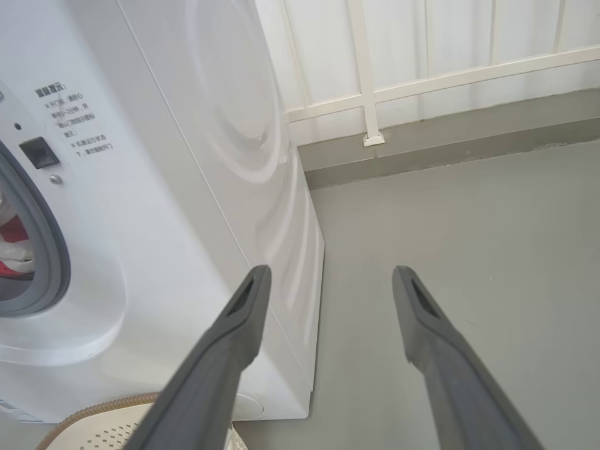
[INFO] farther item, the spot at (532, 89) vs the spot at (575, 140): the spot at (532, 89)
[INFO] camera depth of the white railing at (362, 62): 88.0 cm
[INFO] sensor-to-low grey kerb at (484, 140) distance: 87.0 cm
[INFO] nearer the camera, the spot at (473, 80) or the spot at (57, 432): the spot at (57, 432)
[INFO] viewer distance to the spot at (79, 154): 21.6 cm
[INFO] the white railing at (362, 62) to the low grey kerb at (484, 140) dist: 42.7 cm
